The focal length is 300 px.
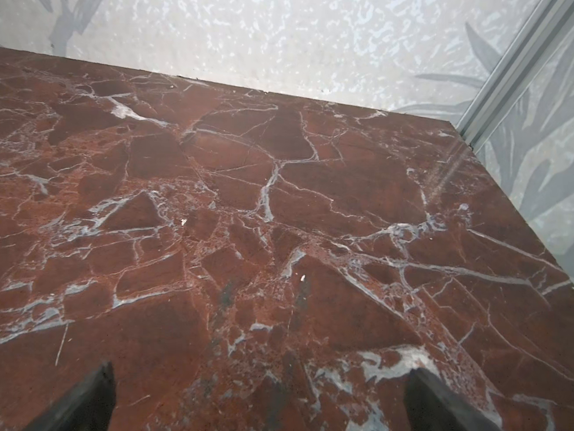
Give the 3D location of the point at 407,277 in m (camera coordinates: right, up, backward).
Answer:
(0.094, -0.046, -0.248)

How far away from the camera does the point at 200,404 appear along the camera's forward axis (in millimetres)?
156

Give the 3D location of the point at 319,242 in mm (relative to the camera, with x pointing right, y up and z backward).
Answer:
(25, -21, -250)

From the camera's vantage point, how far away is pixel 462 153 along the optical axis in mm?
405

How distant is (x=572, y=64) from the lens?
370 millimetres

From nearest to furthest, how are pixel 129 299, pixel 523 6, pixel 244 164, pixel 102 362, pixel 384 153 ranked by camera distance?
pixel 102 362
pixel 129 299
pixel 244 164
pixel 384 153
pixel 523 6

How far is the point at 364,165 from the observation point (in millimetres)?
339

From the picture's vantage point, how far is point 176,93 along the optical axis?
1.156 ft

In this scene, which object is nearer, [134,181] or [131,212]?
[131,212]

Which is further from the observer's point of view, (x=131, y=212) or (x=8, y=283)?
(x=131, y=212)

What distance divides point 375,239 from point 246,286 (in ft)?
0.407

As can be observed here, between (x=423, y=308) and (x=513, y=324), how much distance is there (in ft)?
0.231

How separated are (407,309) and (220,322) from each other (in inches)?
5.36

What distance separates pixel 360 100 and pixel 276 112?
15.1cm

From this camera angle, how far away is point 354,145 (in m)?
0.362

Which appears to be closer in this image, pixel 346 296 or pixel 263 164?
pixel 346 296

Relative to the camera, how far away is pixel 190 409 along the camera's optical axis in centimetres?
15.3

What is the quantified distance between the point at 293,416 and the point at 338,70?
1.301 feet

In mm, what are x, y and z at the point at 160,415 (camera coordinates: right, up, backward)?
(-65, -96, -147)

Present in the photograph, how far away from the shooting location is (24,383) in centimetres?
13.9

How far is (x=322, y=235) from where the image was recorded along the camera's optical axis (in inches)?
10.04

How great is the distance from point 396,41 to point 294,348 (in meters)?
0.388

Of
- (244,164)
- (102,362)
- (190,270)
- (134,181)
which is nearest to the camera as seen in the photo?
(102,362)
